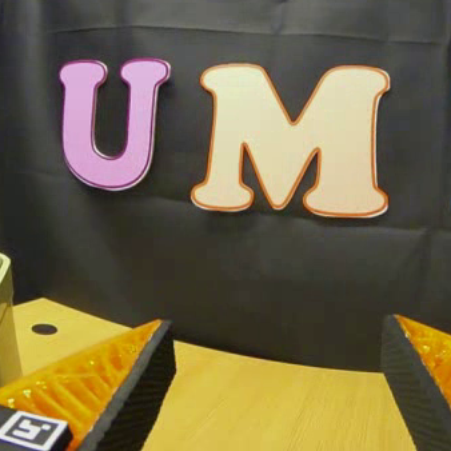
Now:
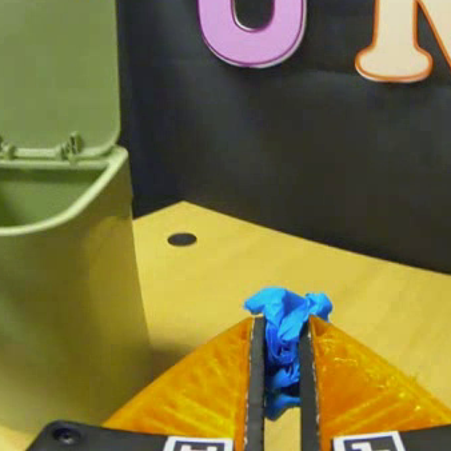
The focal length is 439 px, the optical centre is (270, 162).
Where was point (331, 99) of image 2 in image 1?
[172, 221]
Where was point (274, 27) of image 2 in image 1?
[126, 157]
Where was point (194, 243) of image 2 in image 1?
[54, 333]
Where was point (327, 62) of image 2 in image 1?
[169, 190]
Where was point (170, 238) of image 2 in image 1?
[34, 327]
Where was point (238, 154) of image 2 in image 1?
[91, 262]
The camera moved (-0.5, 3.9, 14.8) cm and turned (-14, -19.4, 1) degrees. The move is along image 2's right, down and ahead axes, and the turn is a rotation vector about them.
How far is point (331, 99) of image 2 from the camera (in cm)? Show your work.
In image 1: (172, 221)
Lens distortion: too large to triangulate
Depth by eye ≈ 71.1 cm
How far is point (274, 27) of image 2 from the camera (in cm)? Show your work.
In image 1: (126, 157)
Lens distortion: too large to triangulate
Depth by eye ≈ 74.1 cm
